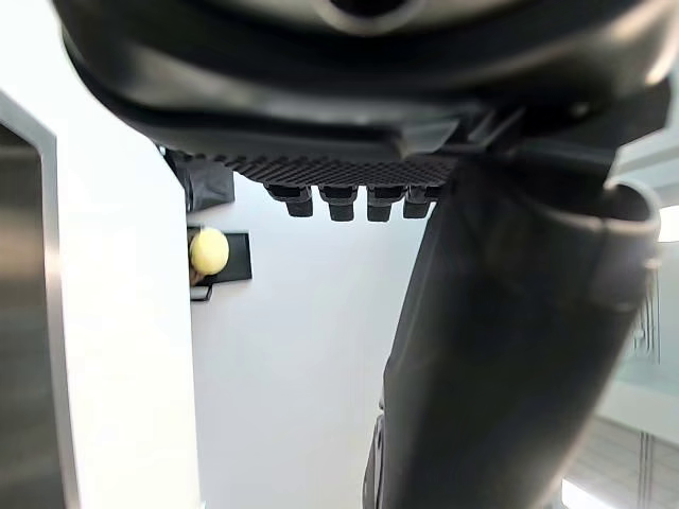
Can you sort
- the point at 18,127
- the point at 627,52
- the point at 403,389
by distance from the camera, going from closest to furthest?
the point at 627,52 < the point at 403,389 < the point at 18,127

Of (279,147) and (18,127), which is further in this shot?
(18,127)

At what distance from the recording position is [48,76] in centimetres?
25.4

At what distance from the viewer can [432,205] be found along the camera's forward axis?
0.124 meters

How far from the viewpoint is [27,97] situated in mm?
226

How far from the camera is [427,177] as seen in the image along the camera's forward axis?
0.232 ft

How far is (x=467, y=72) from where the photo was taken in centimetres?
4.0

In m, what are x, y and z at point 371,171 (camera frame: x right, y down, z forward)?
(0.004, -0.023, 0.072)

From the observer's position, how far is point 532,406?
5.0cm

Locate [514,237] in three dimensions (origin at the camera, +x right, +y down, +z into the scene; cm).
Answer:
(2.3, -0.5, 4.7)

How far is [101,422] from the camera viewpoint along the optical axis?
341 millimetres

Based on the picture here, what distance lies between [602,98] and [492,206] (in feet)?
0.061

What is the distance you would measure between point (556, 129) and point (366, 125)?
2.7 centimetres

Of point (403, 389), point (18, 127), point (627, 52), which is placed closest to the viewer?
point (627, 52)

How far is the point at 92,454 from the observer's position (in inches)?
12.39

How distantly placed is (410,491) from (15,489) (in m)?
0.319

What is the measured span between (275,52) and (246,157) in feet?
0.084

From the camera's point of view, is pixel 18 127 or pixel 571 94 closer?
pixel 571 94

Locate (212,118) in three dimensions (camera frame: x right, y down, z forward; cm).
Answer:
(-2.2, -2.4, 4.9)

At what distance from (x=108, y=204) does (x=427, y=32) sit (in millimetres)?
466

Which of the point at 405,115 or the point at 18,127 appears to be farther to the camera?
the point at 18,127

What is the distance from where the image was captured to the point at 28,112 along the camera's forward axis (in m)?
0.228
